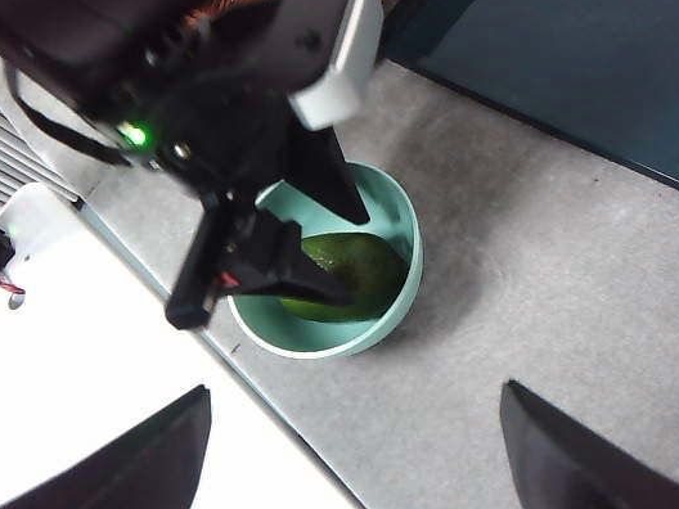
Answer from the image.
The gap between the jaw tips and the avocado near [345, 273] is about 198 mm.
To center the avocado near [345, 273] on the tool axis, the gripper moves 6 mm left and 49 mm down.
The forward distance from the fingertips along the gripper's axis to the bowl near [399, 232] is 229 mm.
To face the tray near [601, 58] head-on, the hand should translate 150 mm right and 59 mm up.
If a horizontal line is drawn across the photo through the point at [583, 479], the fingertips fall above it.
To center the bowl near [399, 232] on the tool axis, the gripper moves 27 mm right and 38 mm down.
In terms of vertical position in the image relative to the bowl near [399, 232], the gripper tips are further down.
